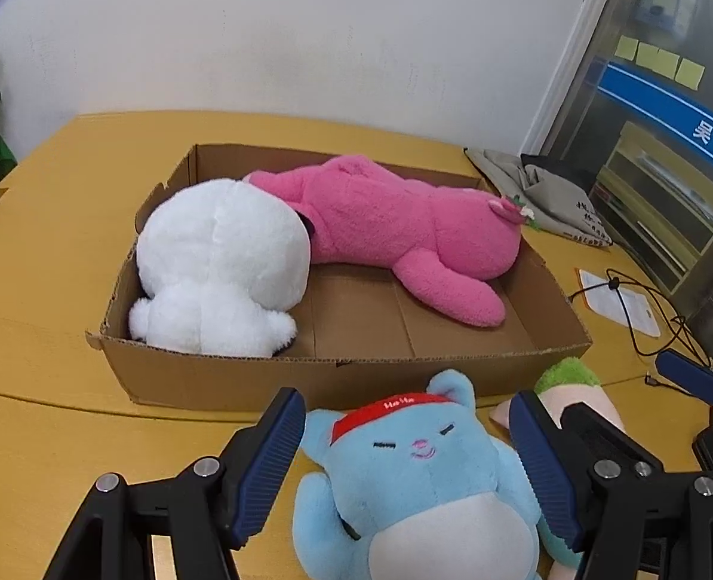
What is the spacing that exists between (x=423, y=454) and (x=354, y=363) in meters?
0.08

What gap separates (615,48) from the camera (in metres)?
0.70

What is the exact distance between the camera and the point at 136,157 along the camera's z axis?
1.847 feet

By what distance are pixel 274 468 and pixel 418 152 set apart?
0.85 meters

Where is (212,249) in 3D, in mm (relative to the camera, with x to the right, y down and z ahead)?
(-109, -30, 262)

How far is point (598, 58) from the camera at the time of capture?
74.8 centimetres

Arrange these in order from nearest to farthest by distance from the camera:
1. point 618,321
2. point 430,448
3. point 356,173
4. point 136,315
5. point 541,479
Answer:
point 541,479 < point 430,448 < point 136,315 < point 356,173 < point 618,321

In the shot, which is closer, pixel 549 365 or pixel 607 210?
pixel 549 365

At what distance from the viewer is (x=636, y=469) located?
0.06 m

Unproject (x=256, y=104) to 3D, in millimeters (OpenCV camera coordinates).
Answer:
(-262, -458, 814)

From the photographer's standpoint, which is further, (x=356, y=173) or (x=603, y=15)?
(x=603, y=15)

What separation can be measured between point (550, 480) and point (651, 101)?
104.3cm

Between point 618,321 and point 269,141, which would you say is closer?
point 618,321

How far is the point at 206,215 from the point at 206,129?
564 millimetres

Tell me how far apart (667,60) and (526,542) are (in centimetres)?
108.0

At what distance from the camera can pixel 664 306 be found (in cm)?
59.2

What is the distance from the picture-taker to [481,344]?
0.39 m

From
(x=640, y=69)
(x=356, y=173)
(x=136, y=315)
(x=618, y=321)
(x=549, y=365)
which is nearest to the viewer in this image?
(x=136, y=315)

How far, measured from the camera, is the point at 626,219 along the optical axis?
0.77m

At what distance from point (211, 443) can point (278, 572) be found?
11.2 cm

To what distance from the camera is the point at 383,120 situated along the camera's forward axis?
2.950 ft

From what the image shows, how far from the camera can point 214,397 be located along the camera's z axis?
0.26m

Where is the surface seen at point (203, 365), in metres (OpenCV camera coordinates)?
(-0.104, 0.050, 0.230)
